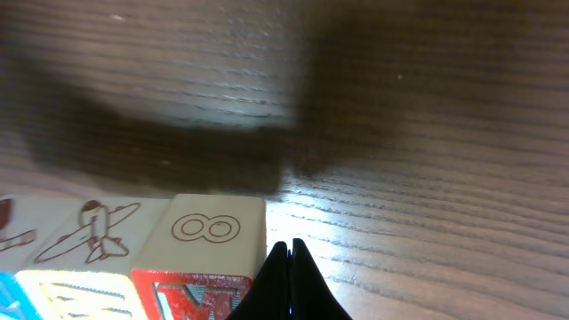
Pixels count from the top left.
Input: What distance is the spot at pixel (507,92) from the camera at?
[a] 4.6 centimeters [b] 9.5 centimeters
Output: b
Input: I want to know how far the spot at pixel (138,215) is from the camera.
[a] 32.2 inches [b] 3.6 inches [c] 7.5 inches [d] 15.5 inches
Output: b
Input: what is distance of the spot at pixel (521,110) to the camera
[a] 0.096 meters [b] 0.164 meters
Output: a
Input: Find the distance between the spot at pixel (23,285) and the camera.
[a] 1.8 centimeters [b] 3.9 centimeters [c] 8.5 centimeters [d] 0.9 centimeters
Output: c
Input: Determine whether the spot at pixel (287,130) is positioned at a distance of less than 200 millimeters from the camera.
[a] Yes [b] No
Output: a
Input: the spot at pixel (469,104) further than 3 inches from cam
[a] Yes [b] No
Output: a
